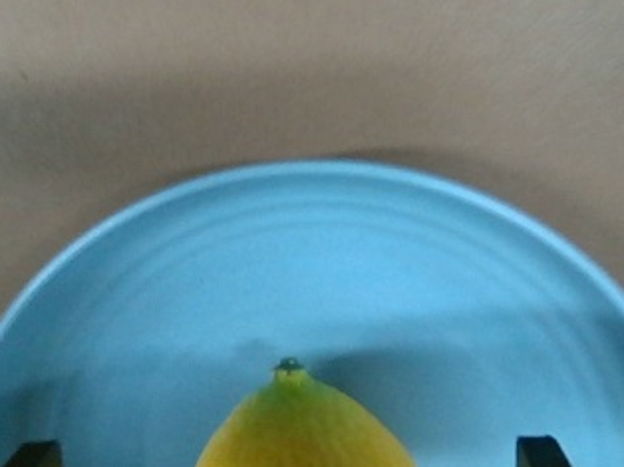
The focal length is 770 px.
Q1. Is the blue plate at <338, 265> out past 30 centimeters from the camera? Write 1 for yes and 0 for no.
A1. 0

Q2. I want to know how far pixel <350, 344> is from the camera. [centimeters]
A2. 21.2 centimeters

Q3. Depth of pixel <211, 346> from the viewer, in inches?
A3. 8.5 inches

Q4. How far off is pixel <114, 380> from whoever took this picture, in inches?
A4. 8.5 inches

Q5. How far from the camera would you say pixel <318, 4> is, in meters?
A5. 0.198 meters

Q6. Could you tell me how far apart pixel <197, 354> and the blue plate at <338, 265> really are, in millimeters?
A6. 47 millimeters

